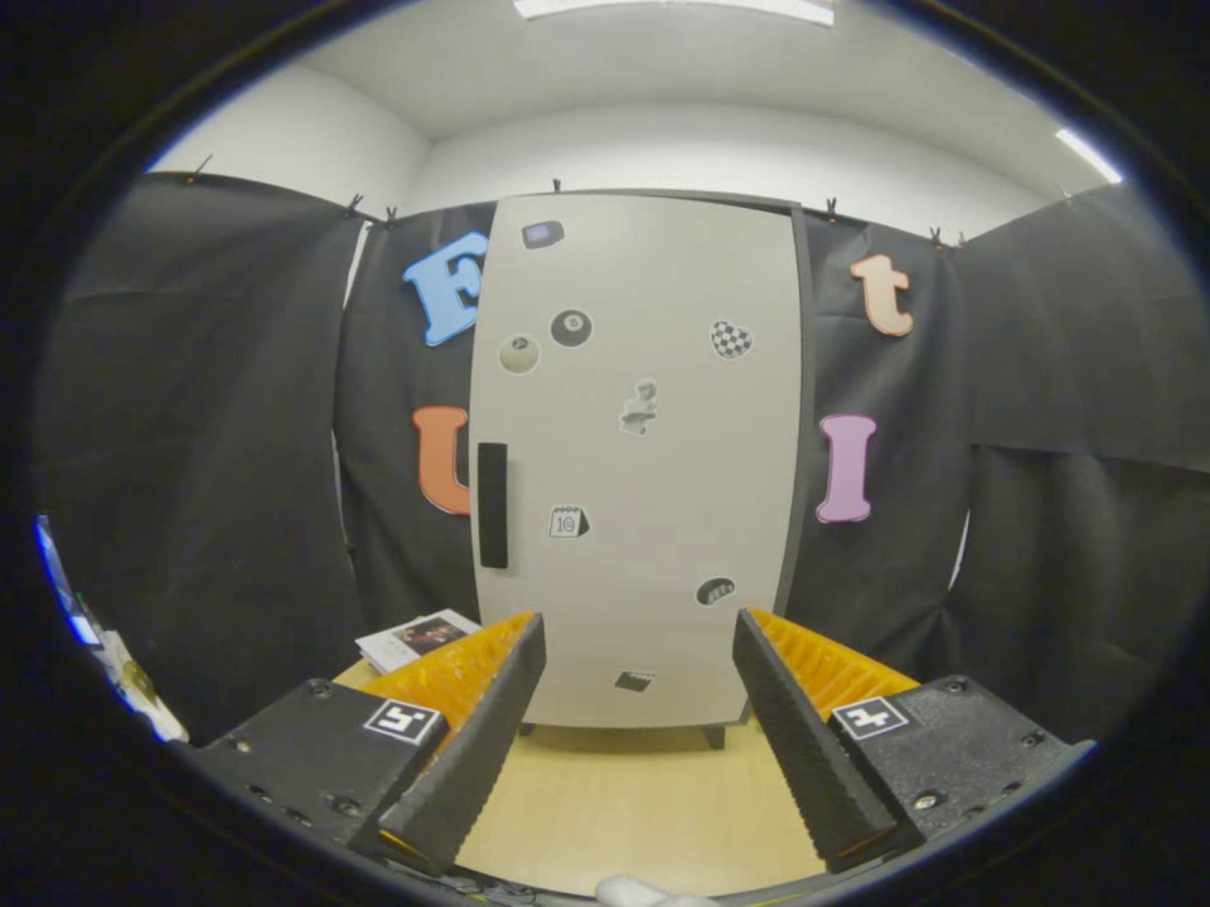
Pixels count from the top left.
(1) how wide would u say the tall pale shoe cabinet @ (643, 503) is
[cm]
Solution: 37.2 cm.
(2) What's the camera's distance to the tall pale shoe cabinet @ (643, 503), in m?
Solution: 0.454 m.
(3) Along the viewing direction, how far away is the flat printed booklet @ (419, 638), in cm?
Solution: 70.6 cm.
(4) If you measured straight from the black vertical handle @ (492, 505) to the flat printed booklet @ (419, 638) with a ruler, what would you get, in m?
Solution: 0.517 m.
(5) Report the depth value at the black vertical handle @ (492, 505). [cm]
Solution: 44.6 cm.
